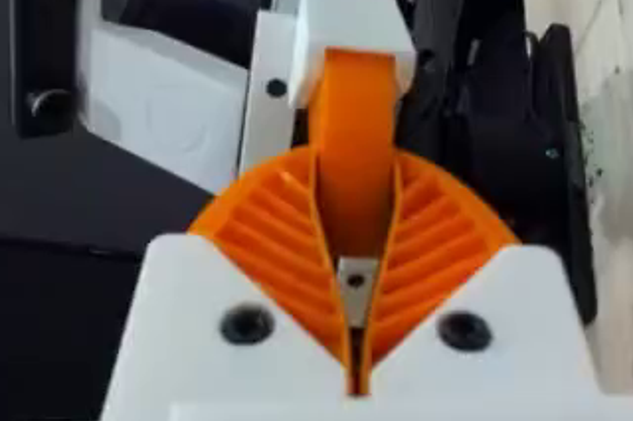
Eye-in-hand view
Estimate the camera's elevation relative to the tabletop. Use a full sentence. The camera is 0.197 m above the tabletop.
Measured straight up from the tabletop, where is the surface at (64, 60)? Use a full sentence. The surface at (64, 60) is 0.285 m above the tabletop.
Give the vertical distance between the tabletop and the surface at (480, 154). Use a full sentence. The surface at (480, 154) is 0.059 m above the tabletop.
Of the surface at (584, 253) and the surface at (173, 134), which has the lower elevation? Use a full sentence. Of the surface at (584, 253) and the surface at (173, 134), the surface at (584, 253) is lower.
